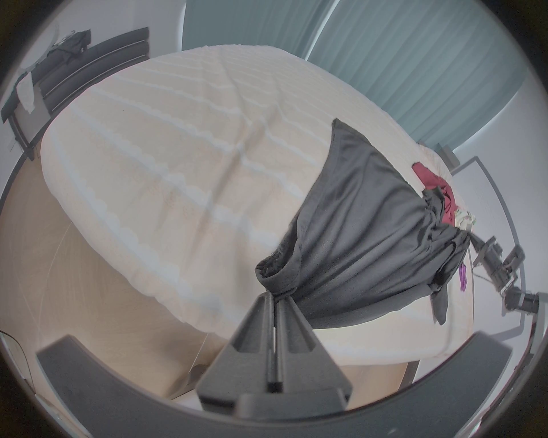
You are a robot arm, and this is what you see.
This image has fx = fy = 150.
Question: Which of pixel (147, 305) or pixel (308, 272) is the shorter distance from the camera?
Answer: It's pixel (308, 272).

Question: Checking: how far is pixel (308, 272) from pixel (291, 236)? Roughly is fine.
Answer: Straight line: 43 mm.

Question: Find the distance between pixel (368, 130) and pixel (198, 173). Roughly is fine.
Answer: roughly 540 mm

Question: Roughly how far is pixel (294, 190) from pixel (147, 305) in the actual scene? Roughly is fine.
Answer: Approximately 597 mm.

Question: Of pixel (294, 190) and pixel (368, 130), which sits deeper in the scene?
Answer: That would be pixel (368, 130).

Question: Which of pixel (198, 173) or pixel (276, 186) is the shorter distance from the camera?
Answer: Pretty sure it's pixel (198, 173).

Question: Depth to pixel (291, 236), please. Roughly is fine.
Answer: I'd say 153 mm.

